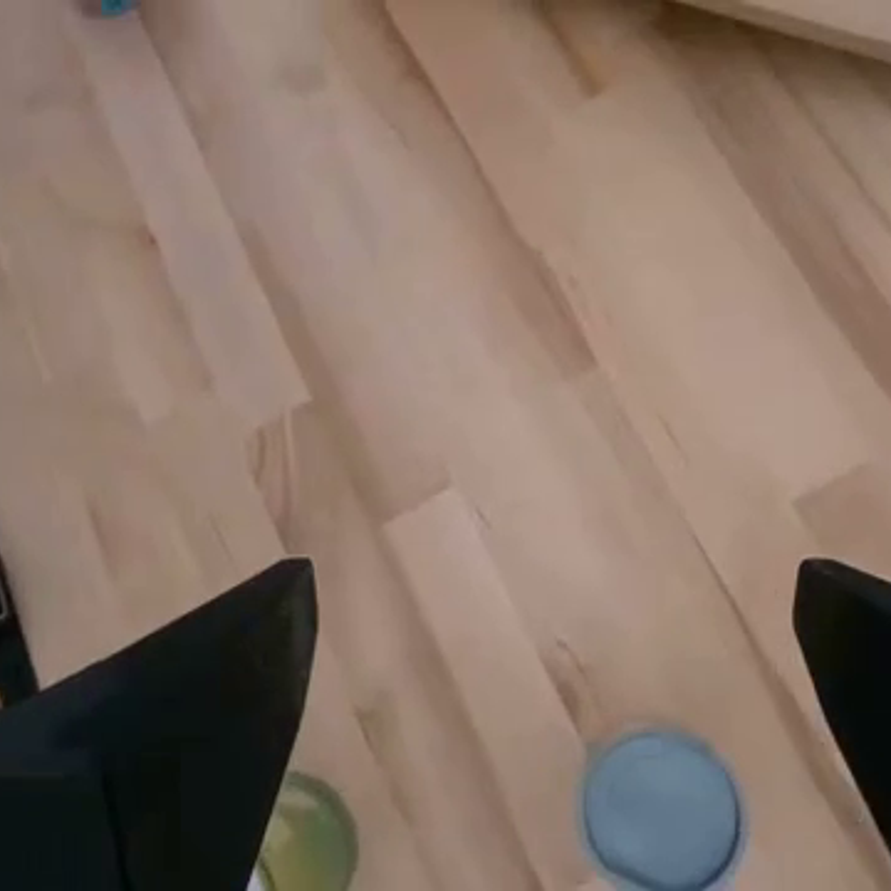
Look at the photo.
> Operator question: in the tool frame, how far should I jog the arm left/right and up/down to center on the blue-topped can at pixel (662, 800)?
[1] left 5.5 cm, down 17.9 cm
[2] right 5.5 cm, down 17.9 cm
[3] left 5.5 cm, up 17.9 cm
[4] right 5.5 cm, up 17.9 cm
2
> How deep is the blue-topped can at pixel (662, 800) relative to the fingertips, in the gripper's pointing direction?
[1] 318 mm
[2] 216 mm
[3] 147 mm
3
